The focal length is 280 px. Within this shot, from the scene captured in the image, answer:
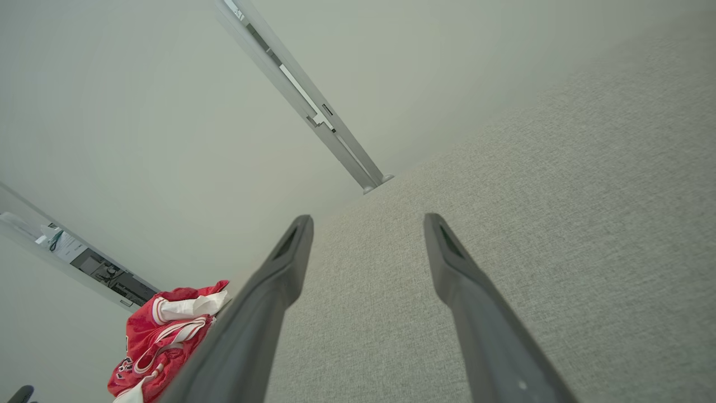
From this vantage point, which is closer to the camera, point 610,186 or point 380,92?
point 610,186

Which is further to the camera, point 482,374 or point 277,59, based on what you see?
point 277,59

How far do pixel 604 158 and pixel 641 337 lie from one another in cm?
15.4

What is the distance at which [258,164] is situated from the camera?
2.668 feet

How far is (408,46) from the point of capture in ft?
2.065

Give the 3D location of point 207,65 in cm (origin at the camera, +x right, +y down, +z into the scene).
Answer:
(-37.2, -33.6, 67.3)

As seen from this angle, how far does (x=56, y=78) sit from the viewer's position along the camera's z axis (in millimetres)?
699

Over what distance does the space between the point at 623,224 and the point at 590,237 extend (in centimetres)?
2.2

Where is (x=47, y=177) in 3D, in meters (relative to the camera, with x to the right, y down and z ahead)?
(-1.032, -0.076, 0.867)

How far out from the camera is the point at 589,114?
0.922 ft

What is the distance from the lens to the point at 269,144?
777 millimetres

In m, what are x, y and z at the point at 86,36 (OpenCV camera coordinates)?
(-0.672, -0.409, 0.645)

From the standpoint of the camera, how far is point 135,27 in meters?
0.633

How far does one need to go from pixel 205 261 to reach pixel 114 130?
0.525 meters

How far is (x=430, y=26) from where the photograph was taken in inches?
23.90

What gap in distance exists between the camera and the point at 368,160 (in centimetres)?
79.3

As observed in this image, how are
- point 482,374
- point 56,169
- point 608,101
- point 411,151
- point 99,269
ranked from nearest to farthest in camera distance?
1. point 482,374
2. point 608,101
3. point 411,151
4. point 56,169
5. point 99,269

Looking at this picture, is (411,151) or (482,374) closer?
(482,374)

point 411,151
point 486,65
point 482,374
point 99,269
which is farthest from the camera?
point 99,269

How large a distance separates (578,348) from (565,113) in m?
0.262

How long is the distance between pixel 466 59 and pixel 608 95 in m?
0.413

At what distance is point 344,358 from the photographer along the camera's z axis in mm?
252

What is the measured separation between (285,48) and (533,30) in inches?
22.24
